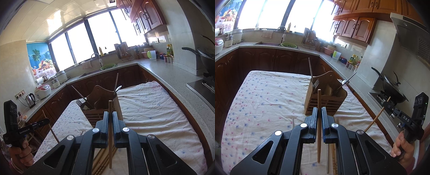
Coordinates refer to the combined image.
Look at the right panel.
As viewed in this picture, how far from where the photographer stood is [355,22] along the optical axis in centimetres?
89.0

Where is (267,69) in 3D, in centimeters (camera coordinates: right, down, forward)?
(-85.3, -31.2, 116.1)

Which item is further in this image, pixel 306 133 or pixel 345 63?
pixel 345 63

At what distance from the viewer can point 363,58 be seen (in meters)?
0.910

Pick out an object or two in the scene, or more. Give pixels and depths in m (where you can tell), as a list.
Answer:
- spoon [346, 82]: 0.345 m
- flowered white cloth [268, 97]: 0.337 m
- stove [380, 100]: 0.581 m
- wooden chopstick [319, 141]
- wooden utensil holder [325, 100]: 0.309 m
- sink [268, 44]

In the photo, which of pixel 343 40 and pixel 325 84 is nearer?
pixel 325 84

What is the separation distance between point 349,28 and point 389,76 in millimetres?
959

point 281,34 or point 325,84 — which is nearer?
point 325,84

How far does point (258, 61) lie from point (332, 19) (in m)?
1.866

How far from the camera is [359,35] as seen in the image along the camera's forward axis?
34.61 inches

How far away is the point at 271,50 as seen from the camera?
40.00 inches

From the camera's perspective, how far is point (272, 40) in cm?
130.6

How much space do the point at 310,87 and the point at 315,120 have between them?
0.737 ft

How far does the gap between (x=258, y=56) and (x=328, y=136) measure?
4.662 feet

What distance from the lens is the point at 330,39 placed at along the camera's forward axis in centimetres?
184.5

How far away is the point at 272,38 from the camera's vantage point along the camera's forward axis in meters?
1.291

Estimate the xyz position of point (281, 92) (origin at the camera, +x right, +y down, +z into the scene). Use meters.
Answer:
(-0.187, 0.022, 0.394)

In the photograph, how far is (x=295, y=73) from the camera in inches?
55.28
